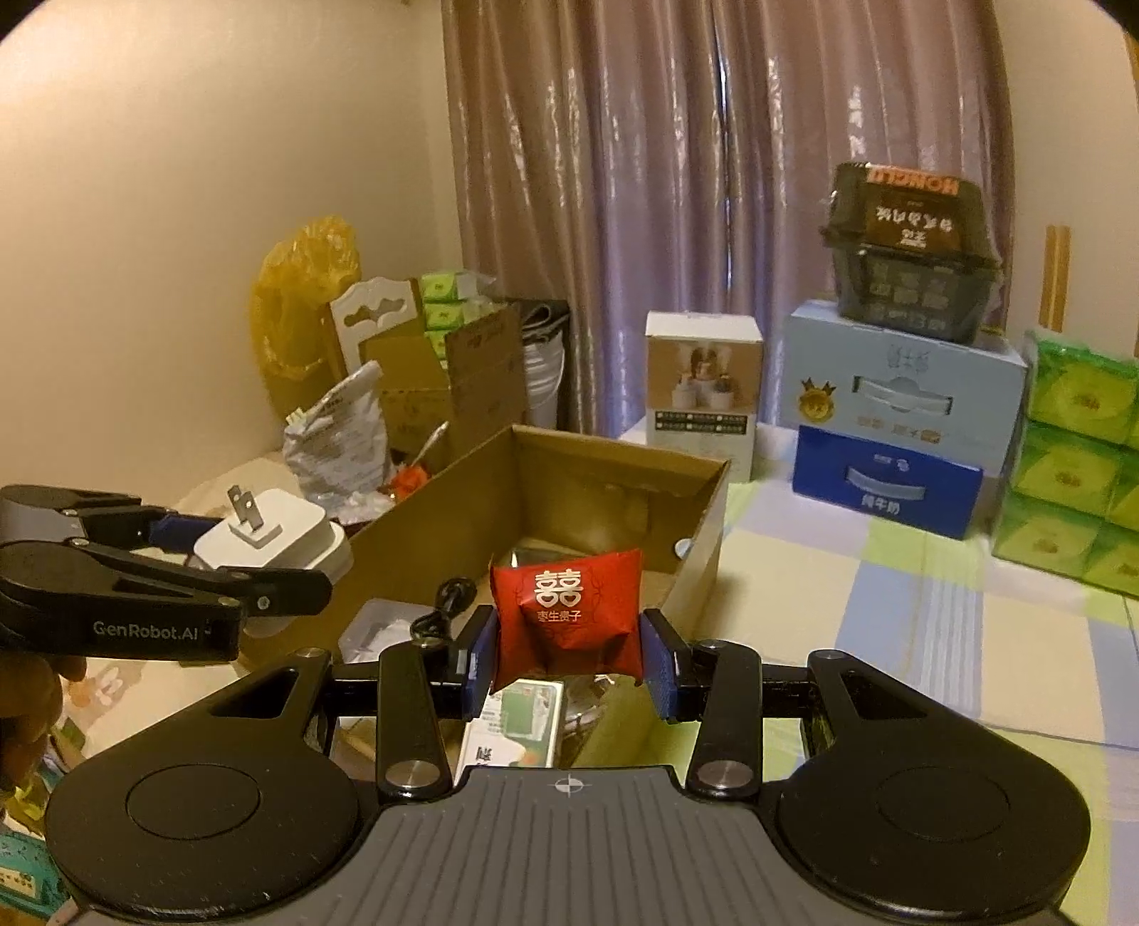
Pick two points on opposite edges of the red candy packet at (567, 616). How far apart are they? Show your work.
Actual span ≈ 3.2 cm
Edge pixels: (564, 560), (572, 675)
Span in pixels = √((572 - 564)² + (675 - 560)²) = 115 px
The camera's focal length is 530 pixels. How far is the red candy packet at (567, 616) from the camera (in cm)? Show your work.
Depth = focal length · actual span / span in pixels = 530 · 3.2 / 115 = 14.7 cm
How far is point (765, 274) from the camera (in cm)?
137.9
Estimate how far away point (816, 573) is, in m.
0.480
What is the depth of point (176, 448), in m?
1.247
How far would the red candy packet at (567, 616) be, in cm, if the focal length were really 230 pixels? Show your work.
Depth = focal length · actual span / span in pixels = 230 · 3.2 / 115 = 6.4 cm
